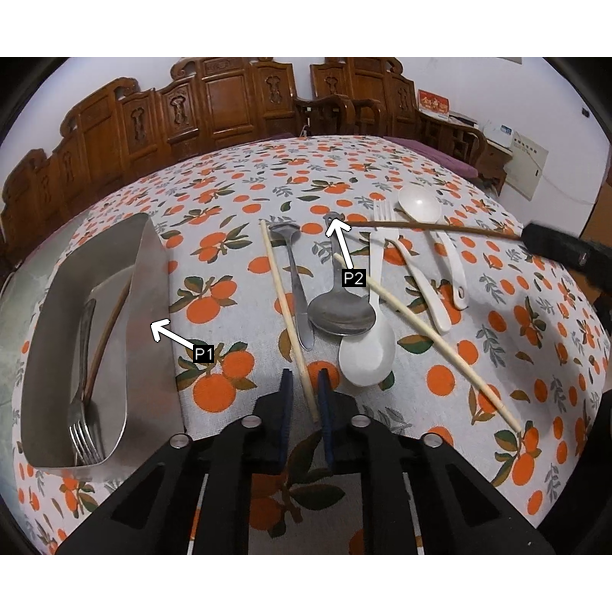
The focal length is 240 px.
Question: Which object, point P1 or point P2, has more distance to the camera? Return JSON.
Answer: {"estimate": "point P2"}

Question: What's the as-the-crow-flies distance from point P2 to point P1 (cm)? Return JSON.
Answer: {"estimate_cm": 19.0}

